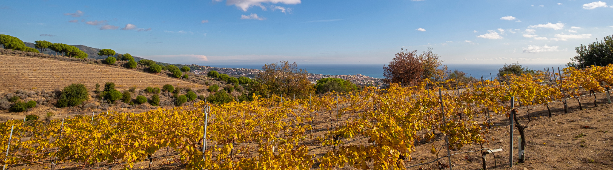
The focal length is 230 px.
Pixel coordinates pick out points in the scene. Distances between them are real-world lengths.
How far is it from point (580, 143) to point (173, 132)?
7.88 metres

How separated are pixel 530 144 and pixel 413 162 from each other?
255 cm

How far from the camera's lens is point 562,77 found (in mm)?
8773

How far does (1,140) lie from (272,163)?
7.46 metres

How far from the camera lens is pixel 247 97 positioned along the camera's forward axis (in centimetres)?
2708

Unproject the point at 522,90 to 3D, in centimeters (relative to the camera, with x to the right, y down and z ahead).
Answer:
(439, 12, 467)

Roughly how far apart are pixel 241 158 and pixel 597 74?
11108 millimetres

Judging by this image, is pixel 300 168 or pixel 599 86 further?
pixel 599 86

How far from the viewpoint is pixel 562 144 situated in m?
4.66

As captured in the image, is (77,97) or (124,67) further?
(124,67)

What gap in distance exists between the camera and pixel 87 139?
186 inches

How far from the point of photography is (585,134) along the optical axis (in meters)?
5.02

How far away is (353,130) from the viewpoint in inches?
167

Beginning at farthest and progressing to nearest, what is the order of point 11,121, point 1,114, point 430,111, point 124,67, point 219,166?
point 124,67 > point 1,114 > point 11,121 > point 430,111 > point 219,166

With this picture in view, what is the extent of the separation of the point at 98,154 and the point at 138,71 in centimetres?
4336

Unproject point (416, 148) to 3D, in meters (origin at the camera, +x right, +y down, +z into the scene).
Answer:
(2.68, 1.56, 5.62)

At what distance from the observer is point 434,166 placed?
4504 mm

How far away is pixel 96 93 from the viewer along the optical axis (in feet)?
90.9

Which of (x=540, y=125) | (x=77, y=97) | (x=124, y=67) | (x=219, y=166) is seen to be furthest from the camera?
(x=124, y=67)

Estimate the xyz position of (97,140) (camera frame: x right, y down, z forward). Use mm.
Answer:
(-4150, 1096, 4578)

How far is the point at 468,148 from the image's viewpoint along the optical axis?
521 cm

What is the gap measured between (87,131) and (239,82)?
41.9 metres

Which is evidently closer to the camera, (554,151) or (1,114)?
(554,151)
